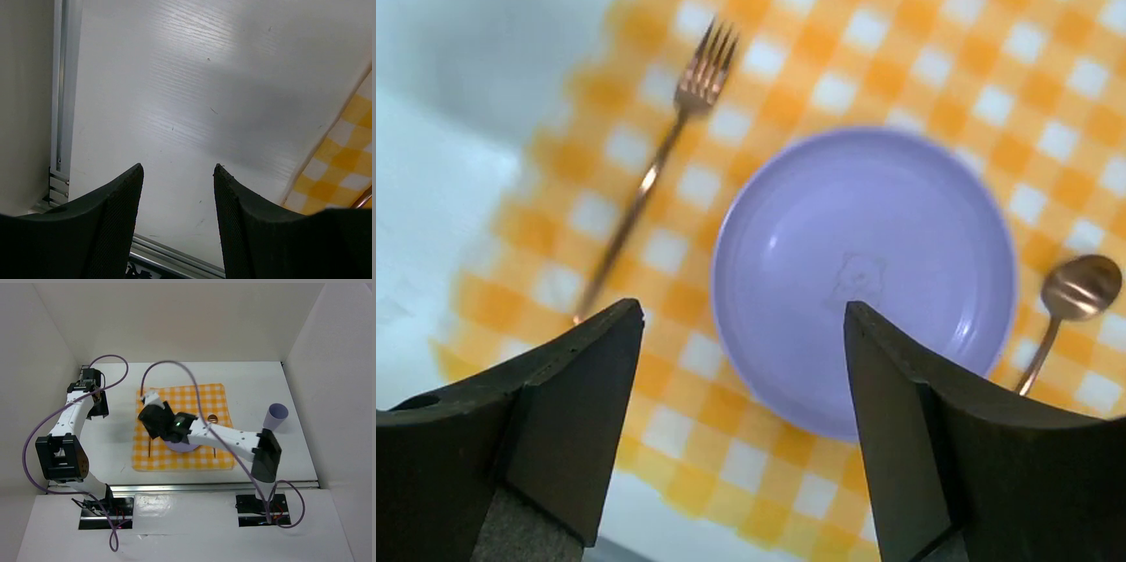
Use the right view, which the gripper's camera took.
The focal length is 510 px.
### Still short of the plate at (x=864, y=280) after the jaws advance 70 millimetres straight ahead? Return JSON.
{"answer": true}

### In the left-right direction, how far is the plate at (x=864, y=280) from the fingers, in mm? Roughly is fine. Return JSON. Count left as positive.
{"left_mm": -72}

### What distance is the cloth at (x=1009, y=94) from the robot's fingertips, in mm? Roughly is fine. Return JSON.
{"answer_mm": 294}

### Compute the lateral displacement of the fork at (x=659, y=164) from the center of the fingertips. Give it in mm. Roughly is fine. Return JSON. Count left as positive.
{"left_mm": 59}

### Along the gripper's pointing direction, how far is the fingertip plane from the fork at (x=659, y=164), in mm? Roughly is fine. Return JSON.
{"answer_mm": 163}

